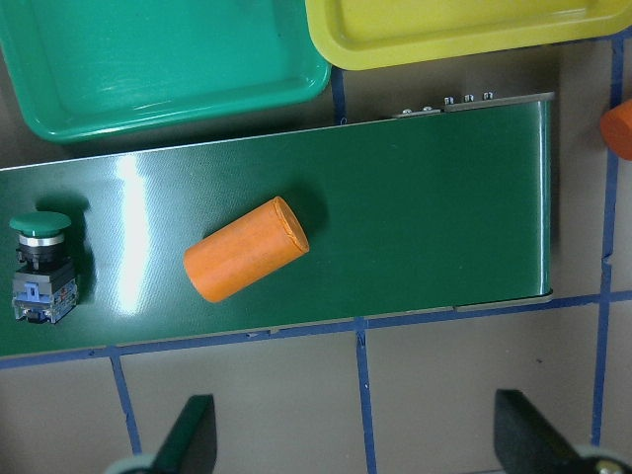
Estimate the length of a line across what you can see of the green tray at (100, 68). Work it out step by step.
True span ≈ 25.2 cm
Edges: (9, 71), (328, 71)
Apparent span = 328 - 9 = 319 px
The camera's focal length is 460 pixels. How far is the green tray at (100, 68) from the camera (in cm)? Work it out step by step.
Distance from the camera = focal length * true span / apparent span = 460 * 25.2 / 319 = 36.3 cm
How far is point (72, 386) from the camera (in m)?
0.463
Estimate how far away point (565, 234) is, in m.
0.424
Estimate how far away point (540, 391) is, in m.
0.469
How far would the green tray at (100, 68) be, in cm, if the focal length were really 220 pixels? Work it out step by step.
Distance from the camera = focal length * true span / apparent span = 220 * 25.2 / 319 = 17.4 cm
